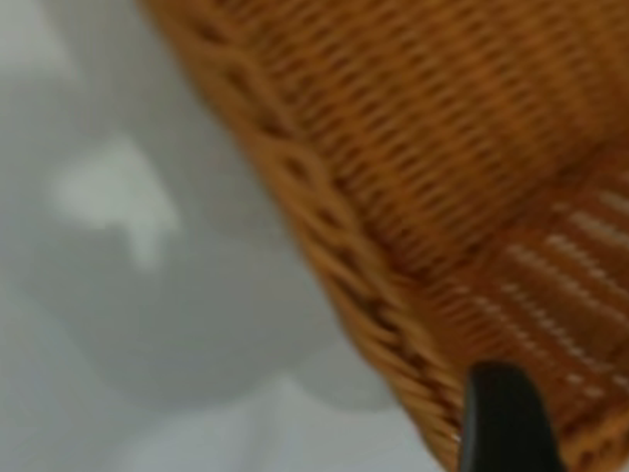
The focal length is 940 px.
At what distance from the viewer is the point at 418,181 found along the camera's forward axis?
30.8 centimetres

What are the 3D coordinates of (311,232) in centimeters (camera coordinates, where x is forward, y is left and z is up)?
(22.0, 0.1, 0.1)

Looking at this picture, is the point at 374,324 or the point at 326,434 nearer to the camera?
the point at 374,324

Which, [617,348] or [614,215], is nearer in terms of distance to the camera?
[617,348]

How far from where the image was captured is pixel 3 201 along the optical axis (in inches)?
11.01

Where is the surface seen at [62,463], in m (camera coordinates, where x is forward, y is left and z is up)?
(0.290, 0.076, -0.069)

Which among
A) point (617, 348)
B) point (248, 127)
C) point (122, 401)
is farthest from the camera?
point (122, 401)

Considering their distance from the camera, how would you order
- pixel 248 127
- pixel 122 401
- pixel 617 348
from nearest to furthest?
1. pixel 248 127
2. pixel 617 348
3. pixel 122 401

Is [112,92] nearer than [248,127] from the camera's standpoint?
No

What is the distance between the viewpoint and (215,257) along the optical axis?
0.301m

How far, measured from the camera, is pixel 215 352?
0.994 ft

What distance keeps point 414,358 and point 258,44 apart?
4.62 inches

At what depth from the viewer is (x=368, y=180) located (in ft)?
0.998

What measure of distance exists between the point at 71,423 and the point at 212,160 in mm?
91

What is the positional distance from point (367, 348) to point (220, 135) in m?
0.100

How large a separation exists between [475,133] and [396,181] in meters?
0.031

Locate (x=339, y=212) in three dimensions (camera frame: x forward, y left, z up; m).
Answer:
(0.220, -0.006, 0.005)

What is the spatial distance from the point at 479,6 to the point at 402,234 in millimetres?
79

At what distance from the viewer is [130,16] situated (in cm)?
28.8

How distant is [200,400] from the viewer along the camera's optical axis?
30.2 cm

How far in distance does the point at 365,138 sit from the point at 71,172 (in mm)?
92

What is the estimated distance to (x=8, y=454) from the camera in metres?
0.284

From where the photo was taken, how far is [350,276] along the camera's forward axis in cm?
22.1
